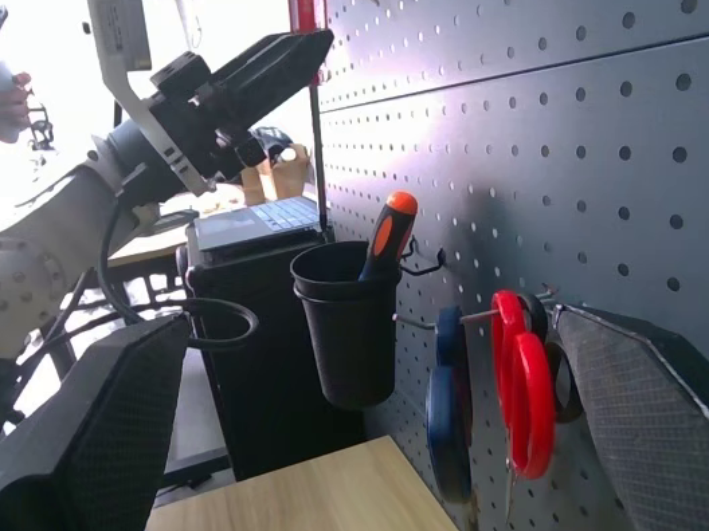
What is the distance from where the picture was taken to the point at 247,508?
56.9 centimetres

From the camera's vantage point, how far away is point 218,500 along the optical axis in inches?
23.21

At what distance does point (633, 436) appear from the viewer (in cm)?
8.1

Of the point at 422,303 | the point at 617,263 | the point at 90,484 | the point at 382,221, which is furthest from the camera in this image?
the point at 422,303

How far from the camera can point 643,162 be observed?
8.79 inches

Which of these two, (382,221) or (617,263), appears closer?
(617,263)

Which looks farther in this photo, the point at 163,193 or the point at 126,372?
the point at 163,193

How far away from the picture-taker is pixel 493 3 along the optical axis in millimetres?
292

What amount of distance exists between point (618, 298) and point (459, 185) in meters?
0.145

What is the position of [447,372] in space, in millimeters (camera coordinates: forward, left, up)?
(235, -41, -47)

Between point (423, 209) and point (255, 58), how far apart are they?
0.184 metres

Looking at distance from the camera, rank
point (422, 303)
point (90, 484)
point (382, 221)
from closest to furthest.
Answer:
point (90, 484)
point (382, 221)
point (422, 303)

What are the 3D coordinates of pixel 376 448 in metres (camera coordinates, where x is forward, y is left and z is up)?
(0.641, -0.027, -0.224)

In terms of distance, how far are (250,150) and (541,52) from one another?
0.162 m

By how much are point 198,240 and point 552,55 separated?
656mm

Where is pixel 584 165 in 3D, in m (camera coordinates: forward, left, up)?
(0.254, -0.108, 0.047)

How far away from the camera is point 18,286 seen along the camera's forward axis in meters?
0.271

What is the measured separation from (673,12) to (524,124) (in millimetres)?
96

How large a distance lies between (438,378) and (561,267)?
0.101 meters

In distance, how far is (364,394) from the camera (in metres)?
0.438

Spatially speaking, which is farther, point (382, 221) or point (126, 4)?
point (382, 221)

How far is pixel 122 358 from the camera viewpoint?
0.075m

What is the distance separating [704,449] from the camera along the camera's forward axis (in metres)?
0.066
